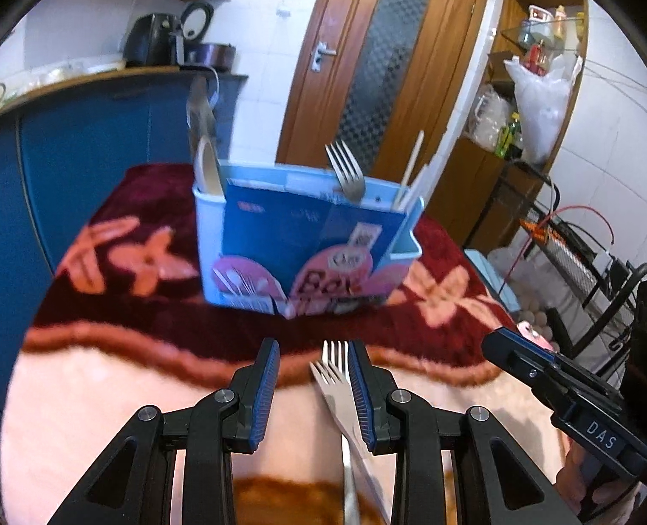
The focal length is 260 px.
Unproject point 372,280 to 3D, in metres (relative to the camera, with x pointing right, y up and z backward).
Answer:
(0.042, -0.015, -0.222)

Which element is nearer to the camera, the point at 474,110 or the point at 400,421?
the point at 400,421

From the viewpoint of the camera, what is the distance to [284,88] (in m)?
1.185

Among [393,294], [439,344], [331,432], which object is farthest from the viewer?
[393,294]

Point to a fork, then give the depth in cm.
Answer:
[346, 169], 20.8 cm

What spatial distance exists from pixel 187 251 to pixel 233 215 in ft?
0.424

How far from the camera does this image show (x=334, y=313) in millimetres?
233

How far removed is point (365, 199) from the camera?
0.239 meters

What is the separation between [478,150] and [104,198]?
4.519ft

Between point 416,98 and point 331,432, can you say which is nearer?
point 331,432

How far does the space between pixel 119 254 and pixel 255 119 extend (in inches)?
53.48

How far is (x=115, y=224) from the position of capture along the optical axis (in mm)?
243

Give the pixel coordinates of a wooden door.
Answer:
(376, 72)

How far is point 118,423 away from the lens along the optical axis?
0.105m

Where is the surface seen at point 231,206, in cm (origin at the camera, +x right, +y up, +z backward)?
(-5.4, 3.4, -14.8)

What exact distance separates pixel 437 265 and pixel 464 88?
1342mm

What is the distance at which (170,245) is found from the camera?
244 mm

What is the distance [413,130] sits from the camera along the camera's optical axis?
1256 millimetres

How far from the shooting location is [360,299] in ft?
0.783

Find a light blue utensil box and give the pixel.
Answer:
[219, 251]
